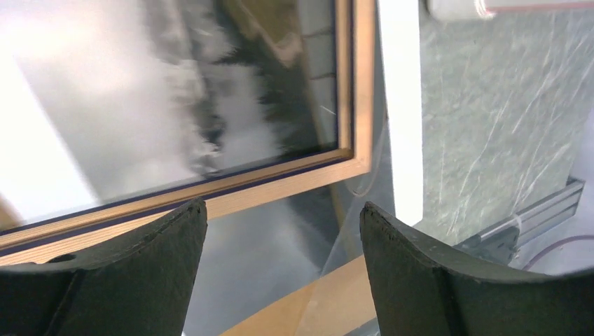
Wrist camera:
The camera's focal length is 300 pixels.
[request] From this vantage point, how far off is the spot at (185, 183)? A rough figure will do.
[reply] 20 centimeters.
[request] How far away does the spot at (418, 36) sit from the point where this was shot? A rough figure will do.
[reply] 25 centimeters, roughly.
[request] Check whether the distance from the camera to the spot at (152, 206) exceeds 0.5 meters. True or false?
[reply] false
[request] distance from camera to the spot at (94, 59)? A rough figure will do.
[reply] It's 16 centimeters away.
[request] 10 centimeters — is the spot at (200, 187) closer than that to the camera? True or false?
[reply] false
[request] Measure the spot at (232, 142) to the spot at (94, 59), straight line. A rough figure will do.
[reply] approx 9 centimeters
